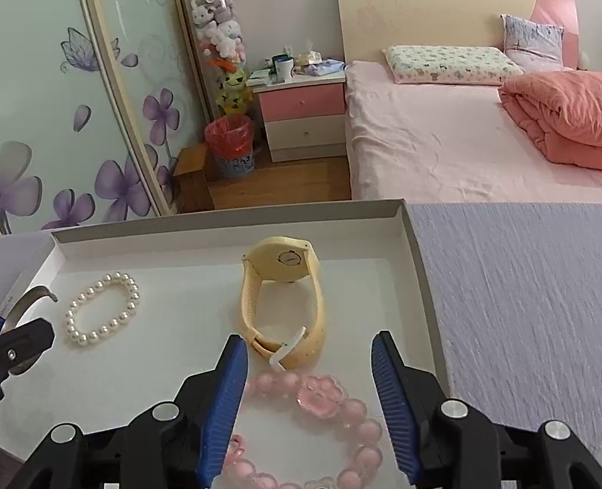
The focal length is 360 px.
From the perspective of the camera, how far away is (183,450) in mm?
66

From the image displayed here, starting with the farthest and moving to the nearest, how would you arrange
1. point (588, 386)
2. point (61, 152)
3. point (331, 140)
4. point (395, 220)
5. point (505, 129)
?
1. point (331, 140)
2. point (505, 129)
3. point (61, 152)
4. point (395, 220)
5. point (588, 386)

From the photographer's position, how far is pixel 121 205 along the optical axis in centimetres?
132.2

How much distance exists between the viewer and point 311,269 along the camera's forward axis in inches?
8.06

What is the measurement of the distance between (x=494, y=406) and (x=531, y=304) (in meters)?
0.081

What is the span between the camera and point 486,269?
0.751 ft

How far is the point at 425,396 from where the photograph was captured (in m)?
0.081

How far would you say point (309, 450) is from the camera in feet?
0.504

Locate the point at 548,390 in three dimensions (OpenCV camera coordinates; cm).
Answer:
(13.8, 8.1, 15.2)

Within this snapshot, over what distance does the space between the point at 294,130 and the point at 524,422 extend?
183.7 cm

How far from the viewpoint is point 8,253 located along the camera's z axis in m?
0.351

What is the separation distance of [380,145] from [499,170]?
1.212 ft

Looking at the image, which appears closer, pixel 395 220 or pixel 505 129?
pixel 395 220

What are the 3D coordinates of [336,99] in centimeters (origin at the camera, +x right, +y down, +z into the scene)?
(17.7, -73.3, 170.1)

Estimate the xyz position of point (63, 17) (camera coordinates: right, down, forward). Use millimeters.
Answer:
(-849, -810, 863)

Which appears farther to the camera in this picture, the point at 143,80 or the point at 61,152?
the point at 143,80

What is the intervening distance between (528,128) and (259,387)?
1.259 metres

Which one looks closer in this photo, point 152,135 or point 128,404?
point 128,404

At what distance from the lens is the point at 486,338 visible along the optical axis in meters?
0.188

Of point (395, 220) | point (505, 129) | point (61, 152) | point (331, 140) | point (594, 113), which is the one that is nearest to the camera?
point (395, 220)

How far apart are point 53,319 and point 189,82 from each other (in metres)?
1.964

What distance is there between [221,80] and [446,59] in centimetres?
119.8

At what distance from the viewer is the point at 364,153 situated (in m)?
1.051
